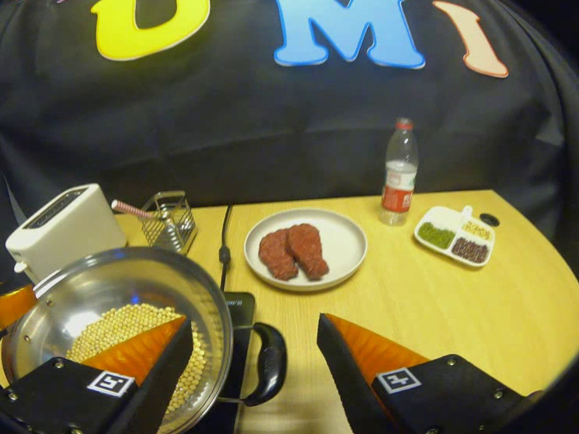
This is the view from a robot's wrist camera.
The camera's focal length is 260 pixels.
Q1. Can you tell how far the pot at (102, 291) is from the camera?
A1. 0.239 meters

Q2. Give me the range from the camera to the cooktop at (238, 307).
A2. 0.262 meters

Q3. How far apart are the bottle at (398, 170) and the pot at (102, 291) in real space, point to point?
A3. 0.508 meters

Q4. Checking: how far is the spot at (392, 171) from my camera right now?
A4. 0.422 meters

Q5. Quick one: depth of the plate at (347, 244)?
A5. 0.417 meters

Q6. How much distance separates the camera from the small divided dish at (455, 234)?
A6. 0.394 meters

Q7. What's the z-distance of the bottle at (398, 170) from the camera?
A7. 0.412 meters

Q8. Can you tell me which is farther away, the spot at (440, 347) or the spot at (72, 66)?
A8. the spot at (72, 66)

